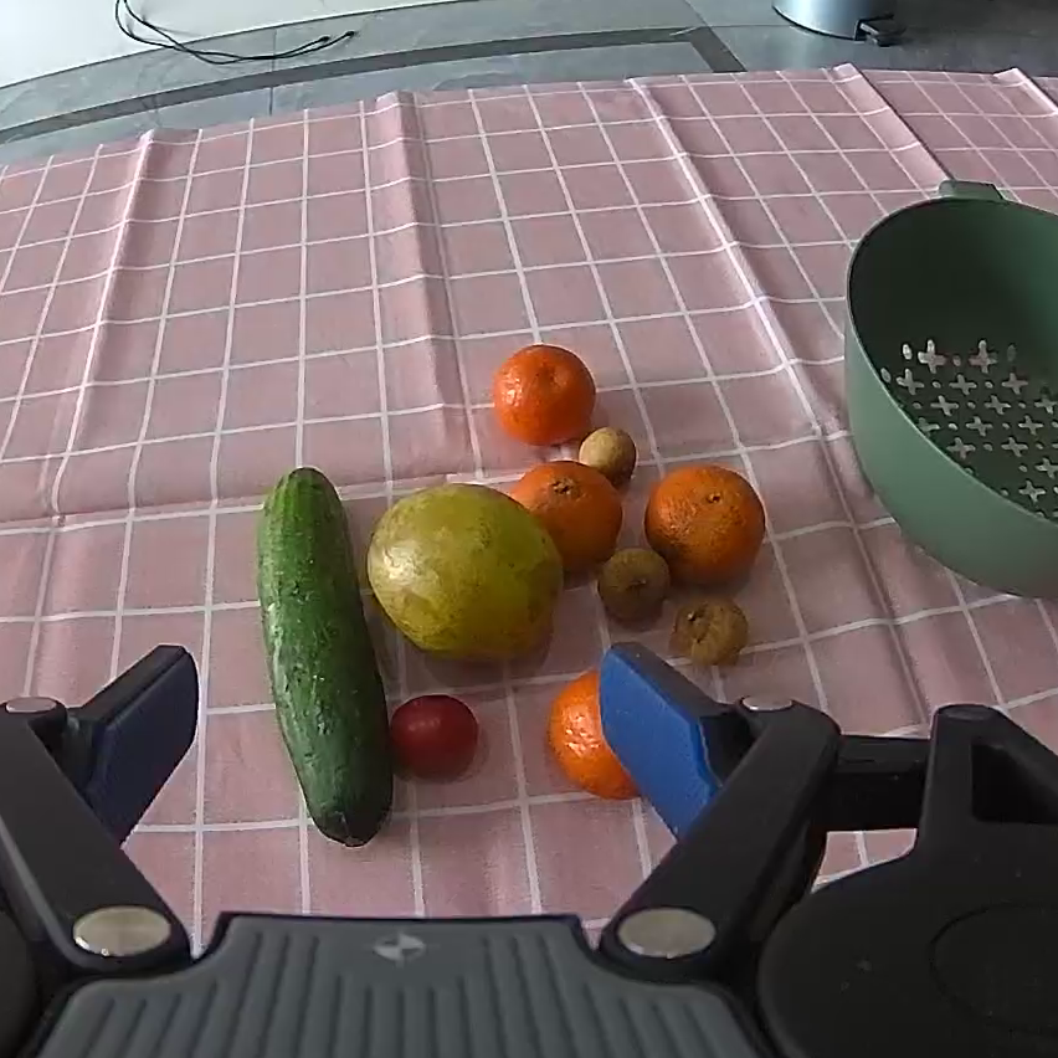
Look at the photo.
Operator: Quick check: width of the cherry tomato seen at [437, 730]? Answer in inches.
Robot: That'd be about 1.2in.
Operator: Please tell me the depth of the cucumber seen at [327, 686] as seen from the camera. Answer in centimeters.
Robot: The cucumber seen at [327, 686] sits about 30.0cm away.
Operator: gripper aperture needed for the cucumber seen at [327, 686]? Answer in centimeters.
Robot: About 3.6cm.
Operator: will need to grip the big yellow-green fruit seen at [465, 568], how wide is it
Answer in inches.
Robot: Around 2.6in across.
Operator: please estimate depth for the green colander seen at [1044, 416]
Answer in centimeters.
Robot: The camera is 37.4cm from the green colander seen at [1044, 416].
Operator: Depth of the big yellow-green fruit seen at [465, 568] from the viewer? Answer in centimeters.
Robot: 29.8cm, roughly.
